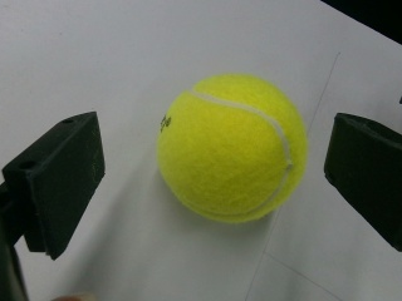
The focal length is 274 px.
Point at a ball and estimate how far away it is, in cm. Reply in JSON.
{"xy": [233, 147], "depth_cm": 9.4}
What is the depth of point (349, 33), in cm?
25.6
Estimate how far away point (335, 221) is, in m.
0.16
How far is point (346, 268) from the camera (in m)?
0.15
